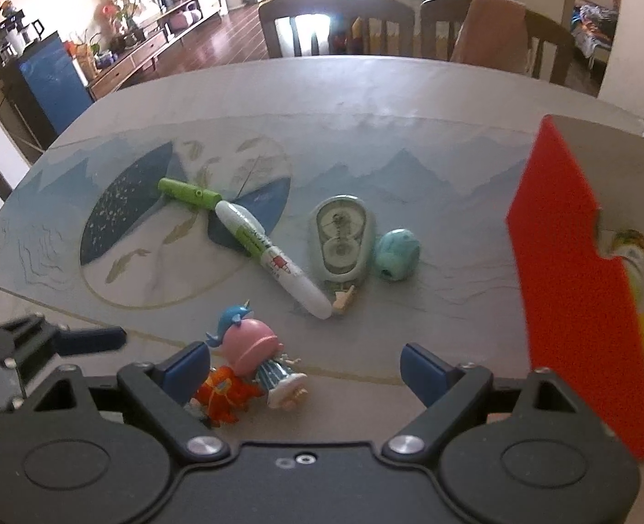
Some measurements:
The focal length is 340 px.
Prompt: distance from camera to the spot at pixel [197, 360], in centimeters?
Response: Depth: 11.1 centimeters.

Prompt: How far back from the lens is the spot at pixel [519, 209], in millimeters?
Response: The spot at pixel [519, 209] sits about 230 millimeters away.

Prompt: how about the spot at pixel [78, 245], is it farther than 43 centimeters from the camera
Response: no

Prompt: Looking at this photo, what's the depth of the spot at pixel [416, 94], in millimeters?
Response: Approximately 385 millimeters.

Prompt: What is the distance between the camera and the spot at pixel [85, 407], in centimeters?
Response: Around 5.8 centimeters.

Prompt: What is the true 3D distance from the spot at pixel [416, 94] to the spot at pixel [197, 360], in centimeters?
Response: About 40.4 centimeters, straight-line.

